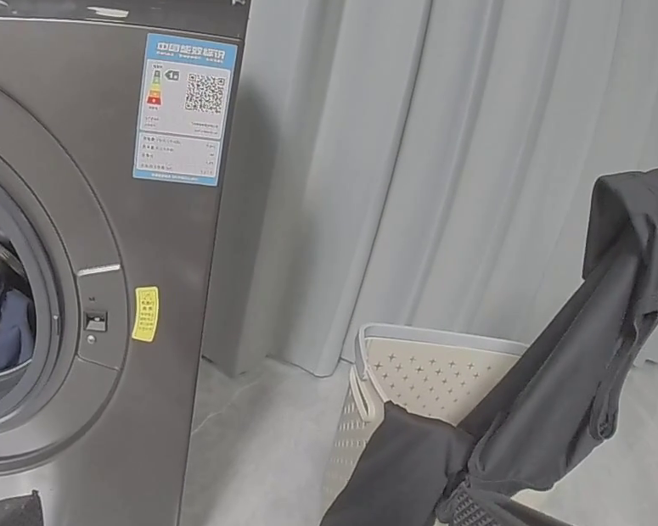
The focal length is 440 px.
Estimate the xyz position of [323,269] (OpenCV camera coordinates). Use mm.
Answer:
(-14, 15, 1077)

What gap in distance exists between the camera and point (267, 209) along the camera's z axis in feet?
3.01

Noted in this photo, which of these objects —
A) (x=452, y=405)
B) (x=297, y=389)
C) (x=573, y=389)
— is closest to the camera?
(x=573, y=389)

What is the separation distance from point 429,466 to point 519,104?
883 millimetres

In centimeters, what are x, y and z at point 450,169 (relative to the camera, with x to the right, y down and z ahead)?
(28.4, -21.6, 102.1)

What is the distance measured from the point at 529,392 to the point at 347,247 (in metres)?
0.62

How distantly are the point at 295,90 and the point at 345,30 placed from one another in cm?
20.6

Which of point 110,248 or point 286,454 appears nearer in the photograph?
point 110,248

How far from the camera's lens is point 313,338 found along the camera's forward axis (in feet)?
3.73

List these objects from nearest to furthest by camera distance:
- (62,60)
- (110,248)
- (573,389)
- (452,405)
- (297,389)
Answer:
(62,60) < (110,248) < (573,389) < (452,405) < (297,389)

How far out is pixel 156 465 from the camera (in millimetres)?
434

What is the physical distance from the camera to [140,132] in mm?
304

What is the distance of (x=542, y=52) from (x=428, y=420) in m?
0.92

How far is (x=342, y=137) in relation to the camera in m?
0.98

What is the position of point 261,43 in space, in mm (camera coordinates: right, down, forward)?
(-122, -441, 827)

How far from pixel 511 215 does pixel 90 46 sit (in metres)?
1.11

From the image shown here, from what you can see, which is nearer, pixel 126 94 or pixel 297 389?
pixel 126 94

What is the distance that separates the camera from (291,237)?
1042 millimetres

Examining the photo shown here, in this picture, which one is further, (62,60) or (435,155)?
(435,155)

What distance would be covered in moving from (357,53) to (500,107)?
15.17 inches

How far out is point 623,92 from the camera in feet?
3.57

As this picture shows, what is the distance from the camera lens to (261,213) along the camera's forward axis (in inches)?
36.37

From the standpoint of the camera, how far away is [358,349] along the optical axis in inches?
26.41
